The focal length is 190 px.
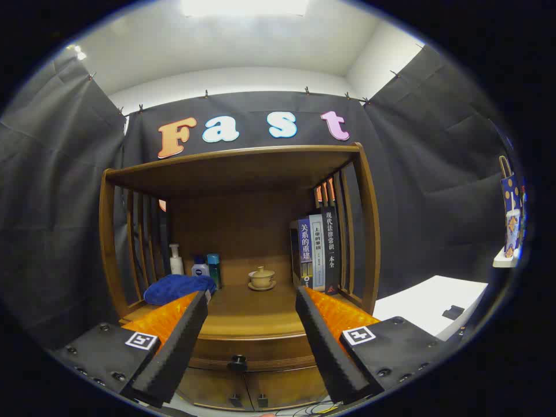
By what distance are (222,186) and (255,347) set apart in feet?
1.655

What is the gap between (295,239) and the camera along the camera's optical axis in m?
0.556

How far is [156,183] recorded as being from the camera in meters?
0.433

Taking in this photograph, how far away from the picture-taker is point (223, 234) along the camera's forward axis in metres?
0.672

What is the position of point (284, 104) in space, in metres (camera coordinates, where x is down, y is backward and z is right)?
(-0.999, -1.372, 0.085)

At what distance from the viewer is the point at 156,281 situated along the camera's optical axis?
0.452 m

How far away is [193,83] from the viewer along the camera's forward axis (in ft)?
4.353

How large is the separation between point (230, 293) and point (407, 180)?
1513 mm

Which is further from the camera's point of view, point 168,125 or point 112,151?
point 168,125

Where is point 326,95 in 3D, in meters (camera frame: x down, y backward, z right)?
(-1.287, -1.528, 0.537)

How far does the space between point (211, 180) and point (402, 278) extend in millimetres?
1582

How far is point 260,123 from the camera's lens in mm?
1274

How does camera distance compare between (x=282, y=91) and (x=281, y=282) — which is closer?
(x=281, y=282)

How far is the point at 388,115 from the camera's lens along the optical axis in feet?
4.406

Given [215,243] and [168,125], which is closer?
[215,243]

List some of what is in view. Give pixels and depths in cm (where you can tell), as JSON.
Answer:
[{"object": "saucer", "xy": [262, 287], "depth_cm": 56.2}, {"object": "countertop", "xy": [251, 313], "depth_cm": 40.6}, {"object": "white pump bottle", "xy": [175, 259], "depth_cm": 58.0}, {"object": "white table", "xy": [430, 310]}, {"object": "blue cloth", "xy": [178, 288], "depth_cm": 43.1}, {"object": "patterned gift bag", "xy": [511, 214]}]

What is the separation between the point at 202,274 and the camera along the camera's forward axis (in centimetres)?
57.2

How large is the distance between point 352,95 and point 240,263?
2201mm
